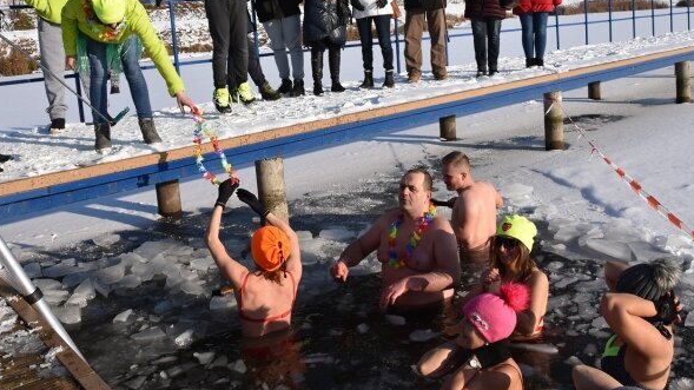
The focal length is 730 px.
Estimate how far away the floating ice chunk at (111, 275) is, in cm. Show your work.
Edges: (98, 277), (125, 269)
Actual size ≈ 17.7 cm
Apparent size = √((125 - 98)² + (277 - 269)²) = 28 px
Distance = focal length × actual size / apparent size = 730 × 17.7 / 28 = 461.5 cm
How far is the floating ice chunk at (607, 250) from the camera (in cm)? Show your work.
Edges: (587, 240), (634, 255)
Actual size ≈ 31.4 cm
Apparent size = √((634 - 587)² + (255 - 240)²) = 49 px
Distance = focal length × actual size / apparent size = 730 × 31.4 / 49 = 467.8 cm
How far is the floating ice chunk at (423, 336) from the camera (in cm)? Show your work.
Edges: (408, 336), (437, 335)
Actual size ≈ 14.1 cm
Apparent size = √((437 - 408)² + (336 - 335)²) = 29 px
Distance = focal length × actual size / apparent size = 730 × 14.1 / 29 = 354.9 cm
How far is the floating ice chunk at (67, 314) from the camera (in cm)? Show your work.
Edges: (53, 311), (81, 311)
Actual size ≈ 15.2 cm
Apparent size = 81 - 53 = 28 px
Distance = focal length × actual size / apparent size = 730 × 15.2 / 28 = 396.3 cm
